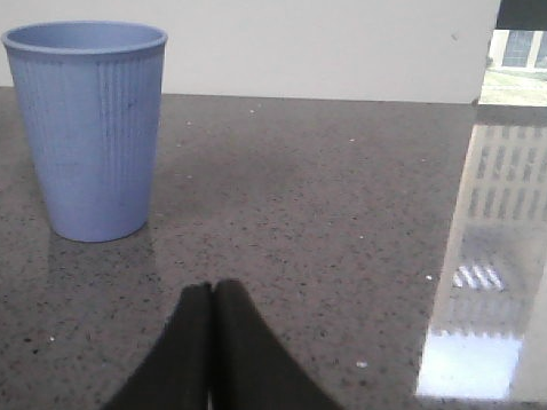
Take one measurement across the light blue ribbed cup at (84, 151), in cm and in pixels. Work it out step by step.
Physical size ~ 12.4 cm
Opposite edges: (84, 21), (84, 241)
Size in pixels = 241 - 21 = 220 px
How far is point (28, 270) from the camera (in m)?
0.280
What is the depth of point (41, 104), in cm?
26.6
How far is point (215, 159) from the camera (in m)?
0.423
